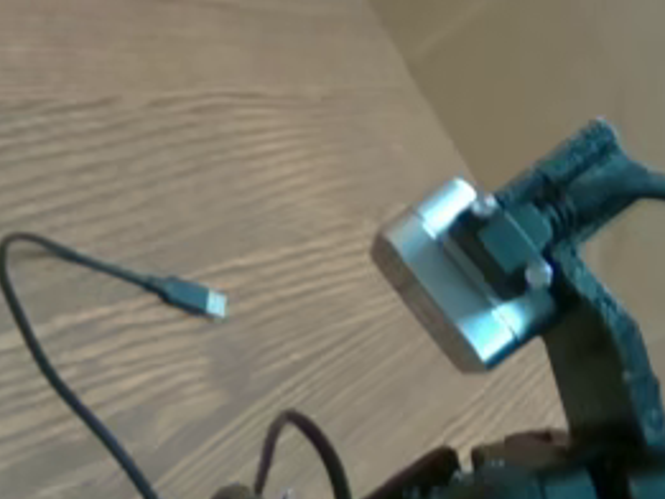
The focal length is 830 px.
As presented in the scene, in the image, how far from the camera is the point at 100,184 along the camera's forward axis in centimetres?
44.8

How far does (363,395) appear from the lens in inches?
21.44

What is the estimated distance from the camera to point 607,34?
84.9 centimetres

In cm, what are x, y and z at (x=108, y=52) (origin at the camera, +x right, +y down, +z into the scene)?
(-14.2, -12.4, 51.4)

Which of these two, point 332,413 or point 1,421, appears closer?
point 1,421

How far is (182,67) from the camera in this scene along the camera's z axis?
0.571 metres

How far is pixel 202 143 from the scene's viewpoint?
54.6 centimetres

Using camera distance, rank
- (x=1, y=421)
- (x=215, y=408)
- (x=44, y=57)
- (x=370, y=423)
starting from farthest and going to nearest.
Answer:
(x=370, y=423)
(x=44, y=57)
(x=215, y=408)
(x=1, y=421)

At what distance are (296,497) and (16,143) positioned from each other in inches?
9.44

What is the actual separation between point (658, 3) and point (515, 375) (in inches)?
14.88

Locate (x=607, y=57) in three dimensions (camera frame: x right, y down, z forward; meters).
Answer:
(0.265, -0.187, 0.852)

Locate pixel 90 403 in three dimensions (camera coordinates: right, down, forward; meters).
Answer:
(-0.112, 0.071, 0.367)

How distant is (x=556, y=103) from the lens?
881 millimetres

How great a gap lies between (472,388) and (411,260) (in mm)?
508

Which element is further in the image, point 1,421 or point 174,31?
point 174,31

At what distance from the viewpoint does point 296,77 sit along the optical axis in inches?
27.75

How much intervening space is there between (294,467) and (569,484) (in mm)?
321

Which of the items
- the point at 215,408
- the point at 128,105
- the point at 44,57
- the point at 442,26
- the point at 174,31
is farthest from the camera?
the point at 442,26

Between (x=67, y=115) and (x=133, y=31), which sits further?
(x=133, y=31)

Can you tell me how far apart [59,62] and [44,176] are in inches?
3.57

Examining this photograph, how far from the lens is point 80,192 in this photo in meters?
0.431

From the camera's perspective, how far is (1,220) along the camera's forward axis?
14.95 inches

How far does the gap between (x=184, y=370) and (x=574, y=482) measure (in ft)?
0.985
